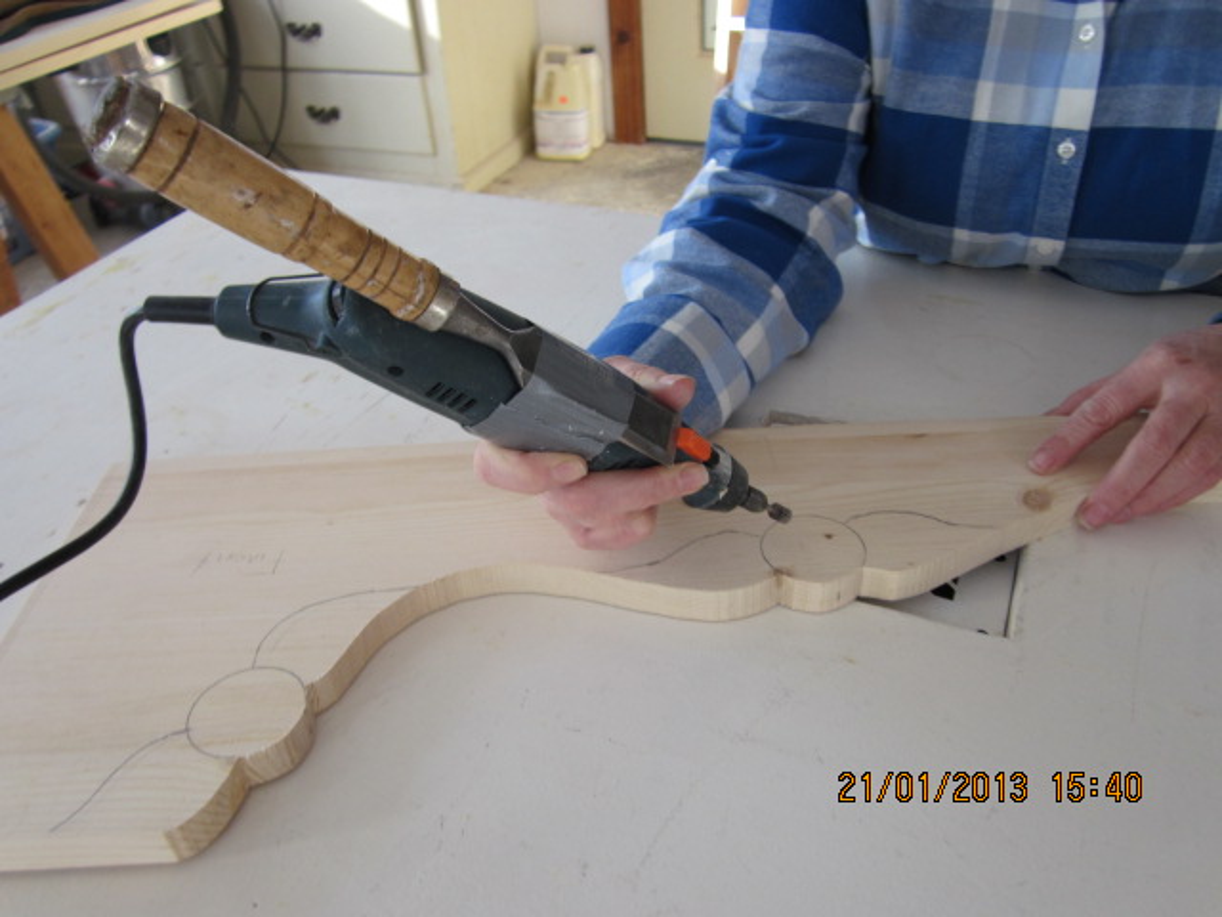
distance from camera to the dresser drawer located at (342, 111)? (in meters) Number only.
2.46
